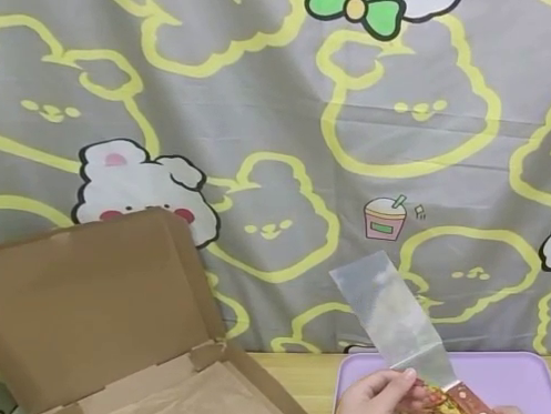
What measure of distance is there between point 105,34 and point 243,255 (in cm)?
30.2

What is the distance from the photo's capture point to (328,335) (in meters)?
0.751

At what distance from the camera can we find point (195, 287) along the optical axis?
30.54 inches

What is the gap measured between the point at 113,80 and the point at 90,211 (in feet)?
0.619

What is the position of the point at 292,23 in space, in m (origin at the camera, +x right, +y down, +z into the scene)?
(0.022, -0.203, 0.571)

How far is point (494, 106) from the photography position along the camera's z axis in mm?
562

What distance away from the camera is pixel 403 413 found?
50.0cm

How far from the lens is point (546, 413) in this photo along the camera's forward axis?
56.6 centimetres

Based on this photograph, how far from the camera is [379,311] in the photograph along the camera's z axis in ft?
1.785

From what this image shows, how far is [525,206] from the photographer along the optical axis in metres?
0.606

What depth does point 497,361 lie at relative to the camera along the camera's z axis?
0.687m

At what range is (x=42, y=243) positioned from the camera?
2.275 feet

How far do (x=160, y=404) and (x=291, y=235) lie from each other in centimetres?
29.8

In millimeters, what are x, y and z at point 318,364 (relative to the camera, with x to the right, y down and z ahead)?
(57, 250, 730)

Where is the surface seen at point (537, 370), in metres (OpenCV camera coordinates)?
(0.364, 0.257, 0.648)
